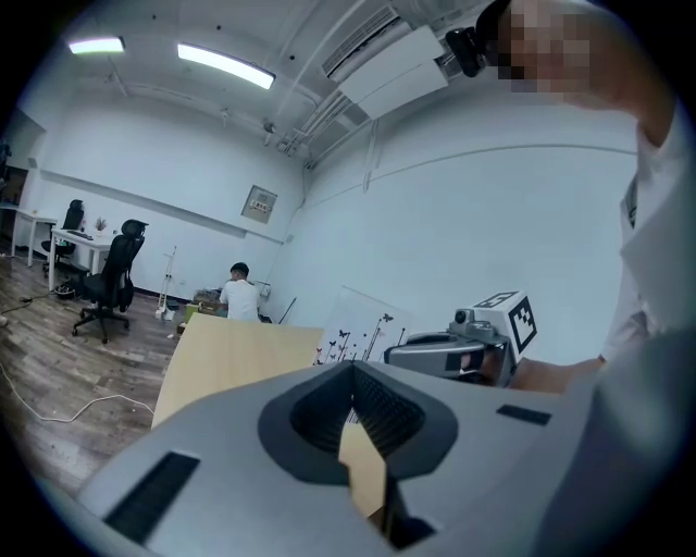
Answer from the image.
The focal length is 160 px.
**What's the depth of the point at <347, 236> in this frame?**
1.53 metres

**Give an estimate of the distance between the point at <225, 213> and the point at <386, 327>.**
3.03 metres

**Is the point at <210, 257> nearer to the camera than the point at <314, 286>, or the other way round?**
the point at <314, 286>

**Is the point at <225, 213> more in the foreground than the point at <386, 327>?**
nope

